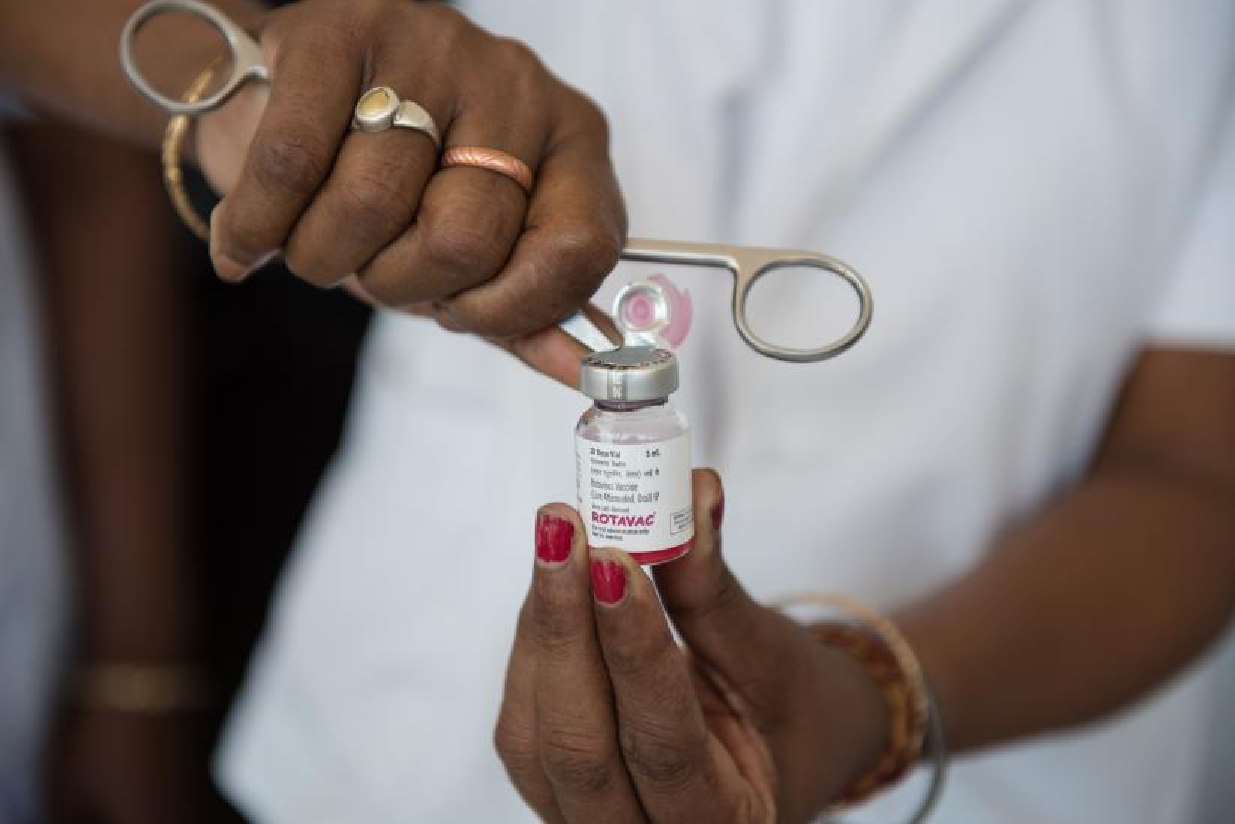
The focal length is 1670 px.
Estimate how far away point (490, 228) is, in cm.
32.5
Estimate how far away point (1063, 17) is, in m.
0.445
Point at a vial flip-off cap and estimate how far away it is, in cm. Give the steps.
Location: (628, 375)
Endpoints: (579, 378), (676, 372)
Apparent size = √((676 − 579)² + (378 − 372)²) = 97 px
Actual size ≈ 1.8 cm
Depth = focal length × actual size / apparent size = 1670 × 1.8 / 97 = 31.0 cm
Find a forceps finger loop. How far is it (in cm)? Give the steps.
Location: (808, 262)
Endpoints: (733, 295), (873, 312)
Apparent size = √((873 − 733)² + (312 − 295)²) = 141 px
Actual size ≈ 2.9 cm
Depth = focal length × actual size / apparent size = 1670 × 2.9 / 141 = 34.3 cm
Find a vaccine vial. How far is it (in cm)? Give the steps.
Location: (634, 456)
Endpoints: (624, 346), (645, 562)
Apparent size = √((645 − 624)² + (562 − 346)²) = 217 px
Actual size ≈ 4.1 cm
Depth = focal length × actual size / apparent size = 1670 × 4.1 / 217 = 31.6 cm
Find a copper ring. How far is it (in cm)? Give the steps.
Location: (490, 164)
Endpoints: (445, 150), (531, 176)
Apparent size = √((531 − 445)² + (176 − 150)²) = 90 px
Actual size ≈ 1.8 cm
Depth = focal length × actual size / apparent size = 1670 × 1.8 / 90 = 33.4 cm
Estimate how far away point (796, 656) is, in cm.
36.1
